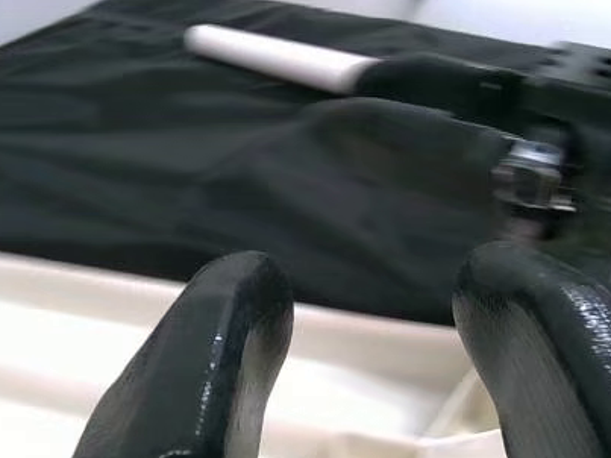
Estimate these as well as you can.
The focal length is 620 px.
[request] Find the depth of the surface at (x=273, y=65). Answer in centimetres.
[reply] 48.9 centimetres.
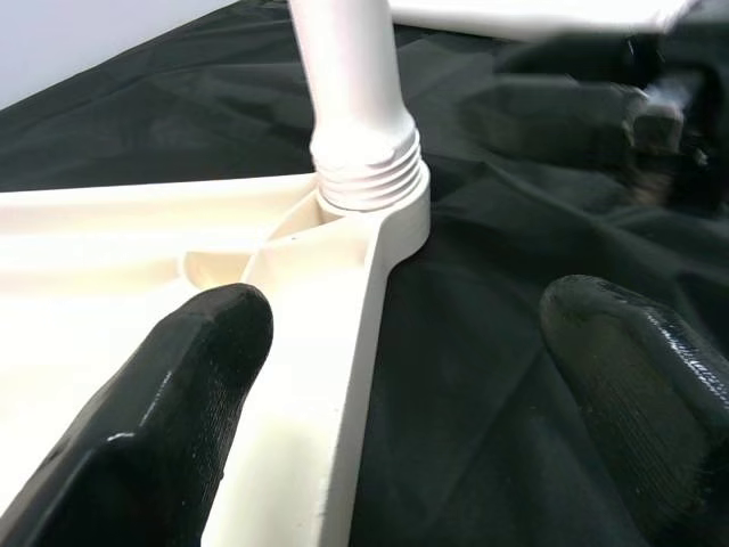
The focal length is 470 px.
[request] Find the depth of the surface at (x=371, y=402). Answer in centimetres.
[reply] 16.4 centimetres.
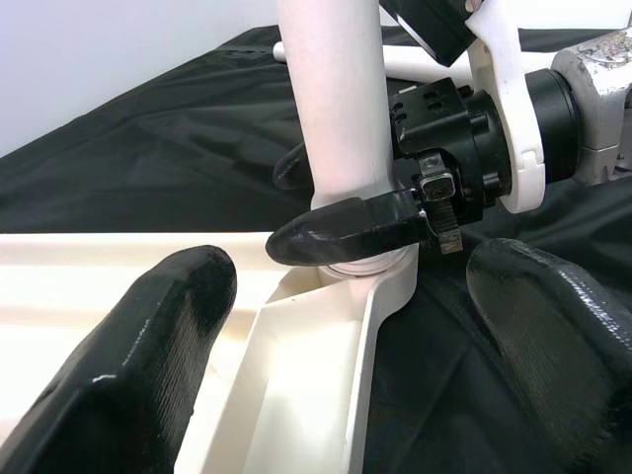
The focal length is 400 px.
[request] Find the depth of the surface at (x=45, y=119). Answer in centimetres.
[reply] 48.9 centimetres.
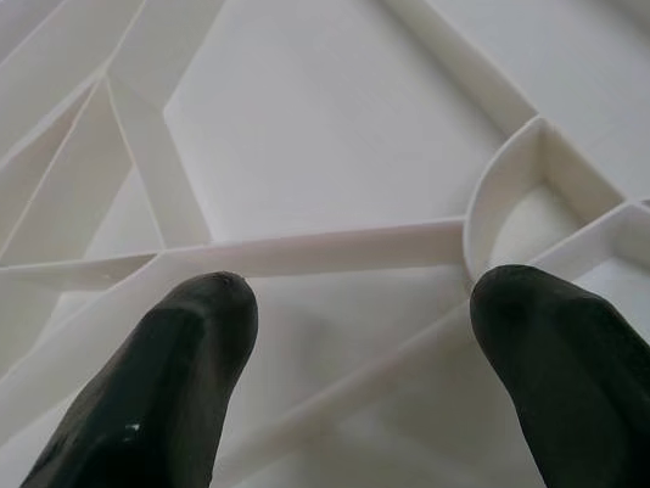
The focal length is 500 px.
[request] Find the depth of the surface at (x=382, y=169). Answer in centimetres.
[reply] 14.9 centimetres.
